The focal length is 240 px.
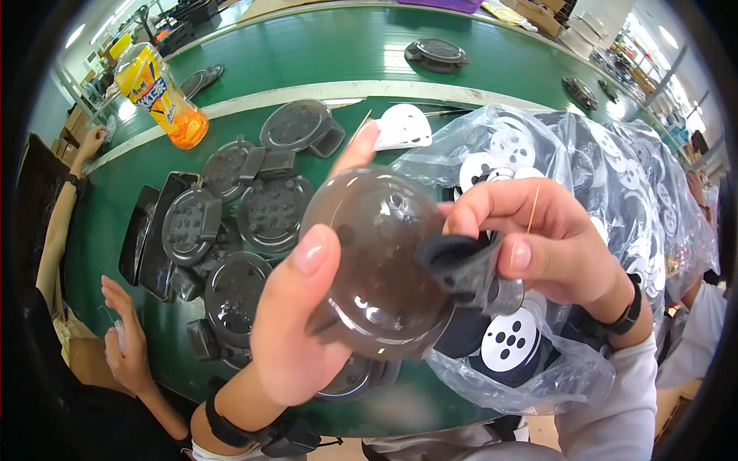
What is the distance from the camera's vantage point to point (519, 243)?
0.249 ft

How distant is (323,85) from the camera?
0.292m

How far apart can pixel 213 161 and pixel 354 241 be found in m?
0.269

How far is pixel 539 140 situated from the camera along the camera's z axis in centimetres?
23.9

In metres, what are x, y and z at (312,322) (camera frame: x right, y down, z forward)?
(-0.023, 0.034, 0.077)

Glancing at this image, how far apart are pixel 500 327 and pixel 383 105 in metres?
0.283

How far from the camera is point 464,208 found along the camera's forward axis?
0.335 feet

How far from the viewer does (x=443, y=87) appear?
11.51 inches

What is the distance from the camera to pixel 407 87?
11.45 inches

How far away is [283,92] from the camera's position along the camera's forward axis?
0.289 m

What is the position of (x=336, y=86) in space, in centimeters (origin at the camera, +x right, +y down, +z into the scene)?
(-5.6, -19.8, 29.0)

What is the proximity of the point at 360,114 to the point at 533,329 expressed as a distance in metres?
0.308

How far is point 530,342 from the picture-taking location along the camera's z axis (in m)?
0.170

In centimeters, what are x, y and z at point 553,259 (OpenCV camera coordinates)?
(7.4, 1.4, 7.8)

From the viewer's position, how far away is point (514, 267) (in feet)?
0.249
